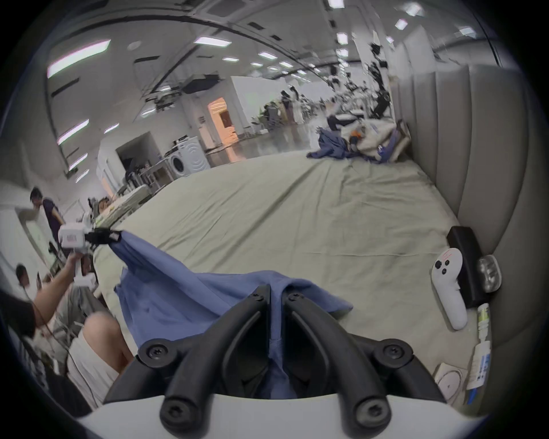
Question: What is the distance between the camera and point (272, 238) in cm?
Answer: 38.2cm

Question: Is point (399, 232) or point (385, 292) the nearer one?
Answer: point (385, 292)

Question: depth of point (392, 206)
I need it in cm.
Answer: 33.5cm

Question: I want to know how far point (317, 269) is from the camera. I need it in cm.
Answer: 28.1cm

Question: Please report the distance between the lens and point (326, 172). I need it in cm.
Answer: 58.4cm

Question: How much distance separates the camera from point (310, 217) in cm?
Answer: 40.2cm

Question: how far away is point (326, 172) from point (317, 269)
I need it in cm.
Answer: 42.3cm

